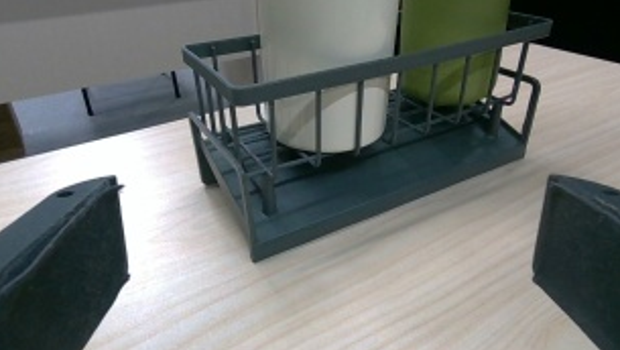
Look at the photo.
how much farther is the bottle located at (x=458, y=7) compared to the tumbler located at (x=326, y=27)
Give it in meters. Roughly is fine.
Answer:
0.06 m
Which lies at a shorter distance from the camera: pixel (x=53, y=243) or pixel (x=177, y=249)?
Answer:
pixel (x=53, y=243)
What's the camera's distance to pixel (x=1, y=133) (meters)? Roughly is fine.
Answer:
1.63 m
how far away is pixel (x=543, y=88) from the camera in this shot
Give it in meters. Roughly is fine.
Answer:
0.48 m
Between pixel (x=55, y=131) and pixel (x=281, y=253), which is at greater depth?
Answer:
pixel (x=55, y=131)
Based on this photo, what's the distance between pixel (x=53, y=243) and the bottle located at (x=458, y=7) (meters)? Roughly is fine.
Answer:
0.28 m
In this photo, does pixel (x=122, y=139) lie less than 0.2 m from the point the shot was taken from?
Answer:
no
